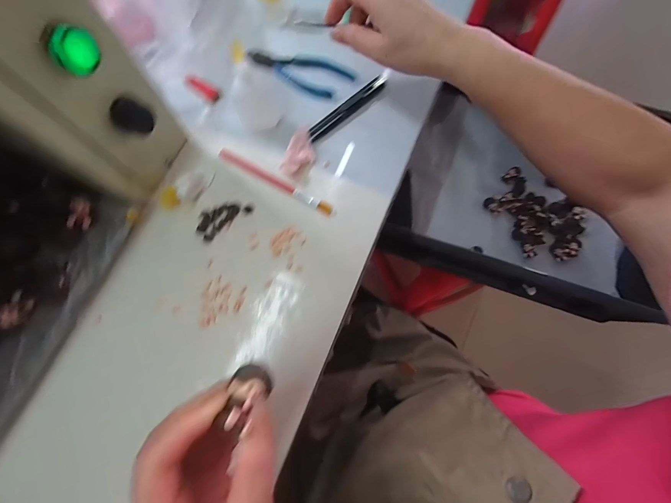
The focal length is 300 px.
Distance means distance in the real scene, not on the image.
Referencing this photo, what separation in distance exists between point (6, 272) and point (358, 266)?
324mm

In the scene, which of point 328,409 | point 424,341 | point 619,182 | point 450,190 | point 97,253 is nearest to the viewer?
point 619,182

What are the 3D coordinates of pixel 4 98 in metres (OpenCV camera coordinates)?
(-0.209, -0.097, 0.190)

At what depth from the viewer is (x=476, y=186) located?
642mm

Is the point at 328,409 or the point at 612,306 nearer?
the point at 328,409

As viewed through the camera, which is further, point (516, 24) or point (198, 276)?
point (516, 24)

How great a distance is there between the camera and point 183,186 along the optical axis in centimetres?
31.1

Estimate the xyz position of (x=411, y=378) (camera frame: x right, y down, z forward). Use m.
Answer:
(0.102, 0.171, 0.404)

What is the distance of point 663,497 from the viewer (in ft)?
0.449

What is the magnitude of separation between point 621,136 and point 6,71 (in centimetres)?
41.5

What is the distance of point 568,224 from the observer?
22.95 inches

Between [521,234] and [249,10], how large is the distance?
0.601 meters

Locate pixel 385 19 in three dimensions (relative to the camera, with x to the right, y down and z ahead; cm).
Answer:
(4.4, -20.5, 26.5)

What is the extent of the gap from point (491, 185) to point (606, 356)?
0.615 meters

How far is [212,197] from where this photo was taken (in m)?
0.327

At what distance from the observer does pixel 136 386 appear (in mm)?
262

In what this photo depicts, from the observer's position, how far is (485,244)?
2.040 ft

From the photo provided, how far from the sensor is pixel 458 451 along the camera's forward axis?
8.18 inches

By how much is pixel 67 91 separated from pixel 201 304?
196mm

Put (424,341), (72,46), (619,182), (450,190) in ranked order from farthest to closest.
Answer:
(450,190) → (424,341) → (619,182) → (72,46)

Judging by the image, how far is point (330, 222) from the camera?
0.319 m

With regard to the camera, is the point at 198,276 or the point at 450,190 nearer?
the point at 198,276

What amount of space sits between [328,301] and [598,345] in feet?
3.022
